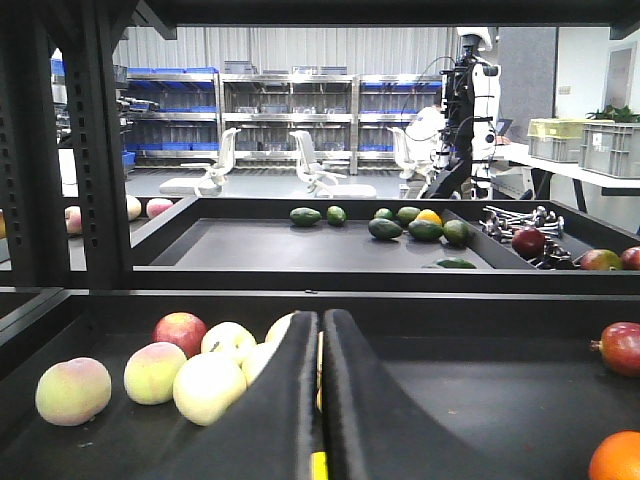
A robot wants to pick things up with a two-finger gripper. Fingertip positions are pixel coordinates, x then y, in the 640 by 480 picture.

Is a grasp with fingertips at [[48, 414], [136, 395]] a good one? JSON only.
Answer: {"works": false, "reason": "misses"}

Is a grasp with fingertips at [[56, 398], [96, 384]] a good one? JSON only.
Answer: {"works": false, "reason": "too_narrow"}

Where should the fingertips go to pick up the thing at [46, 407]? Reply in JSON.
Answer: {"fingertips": [[29, 401], [114, 383]]}

